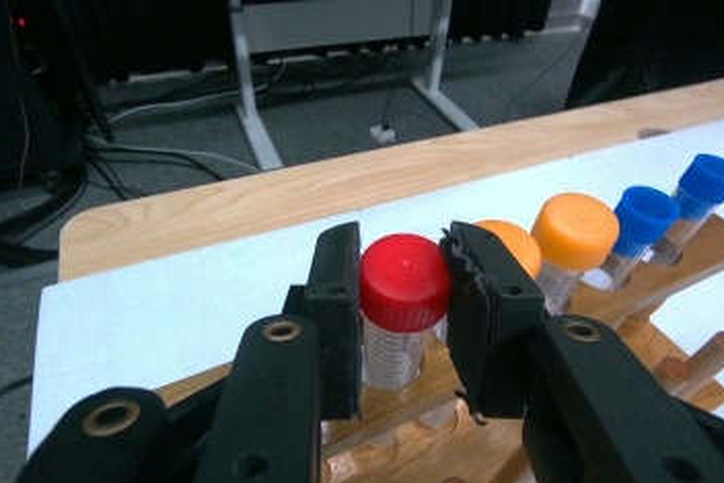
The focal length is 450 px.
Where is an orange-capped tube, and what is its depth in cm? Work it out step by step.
Position in the image: (574, 231)
Edge pixels: (534, 221), (589, 268)
Span in the image = √((589 - 534)² + (268 - 221)²) = 72 px
Real span ≈ 1.9 cm
Depth = focal length × real span / span in the image = 450 × 1.9 / 72 = 11.9 cm
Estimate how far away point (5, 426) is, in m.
0.828
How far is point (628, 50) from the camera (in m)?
1.344
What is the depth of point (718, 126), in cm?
44.2
